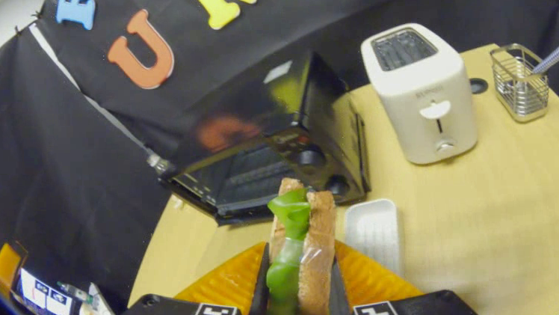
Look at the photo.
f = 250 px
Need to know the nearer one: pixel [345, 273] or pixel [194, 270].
pixel [345, 273]
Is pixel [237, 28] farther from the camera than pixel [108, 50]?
no
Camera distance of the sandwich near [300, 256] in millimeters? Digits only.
107
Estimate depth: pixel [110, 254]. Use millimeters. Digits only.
900
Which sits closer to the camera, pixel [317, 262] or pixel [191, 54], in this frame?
pixel [317, 262]
